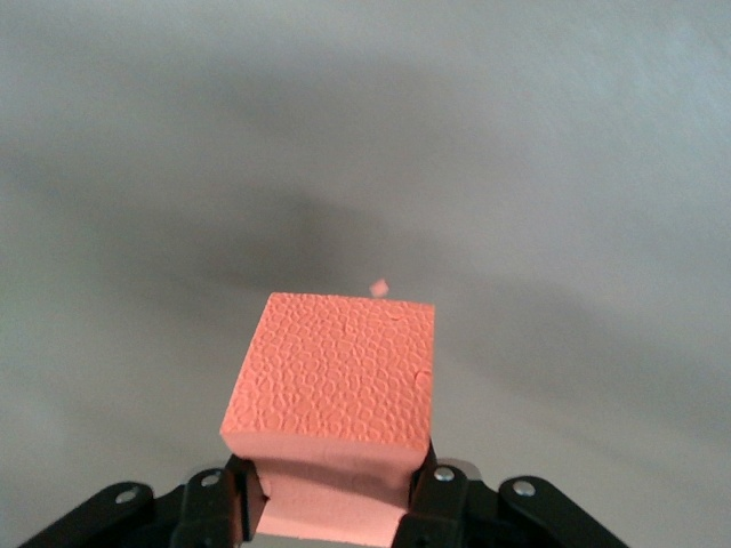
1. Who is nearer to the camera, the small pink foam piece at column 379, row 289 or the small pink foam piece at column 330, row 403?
The small pink foam piece at column 330, row 403
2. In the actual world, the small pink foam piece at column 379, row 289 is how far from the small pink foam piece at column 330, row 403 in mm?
Approximately 189 mm
